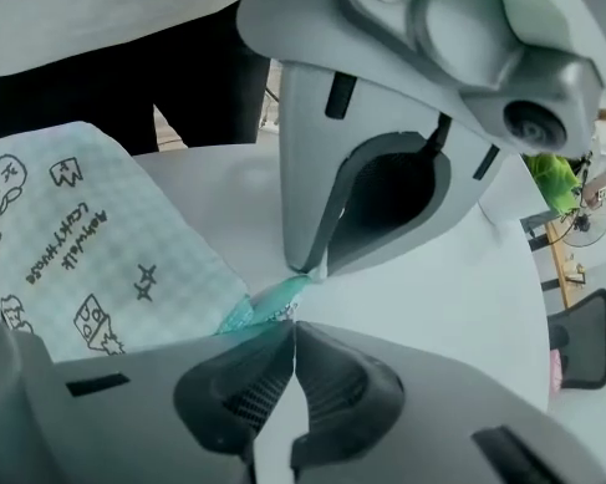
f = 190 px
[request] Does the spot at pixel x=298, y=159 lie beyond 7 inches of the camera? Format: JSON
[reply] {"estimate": false}
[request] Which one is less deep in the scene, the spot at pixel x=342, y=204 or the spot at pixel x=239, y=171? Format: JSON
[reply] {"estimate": "spot at pixel x=342, y=204"}
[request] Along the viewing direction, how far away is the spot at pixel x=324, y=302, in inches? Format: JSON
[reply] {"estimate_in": 4.8}
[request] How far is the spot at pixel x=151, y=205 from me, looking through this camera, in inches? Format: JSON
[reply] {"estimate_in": 3.2}
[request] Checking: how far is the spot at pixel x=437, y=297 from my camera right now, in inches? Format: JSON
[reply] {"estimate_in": 6.0}
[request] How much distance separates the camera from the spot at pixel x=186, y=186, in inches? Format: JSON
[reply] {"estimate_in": 4.5}
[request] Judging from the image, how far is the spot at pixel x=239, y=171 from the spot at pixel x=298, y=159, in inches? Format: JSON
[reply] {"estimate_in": 3.0}
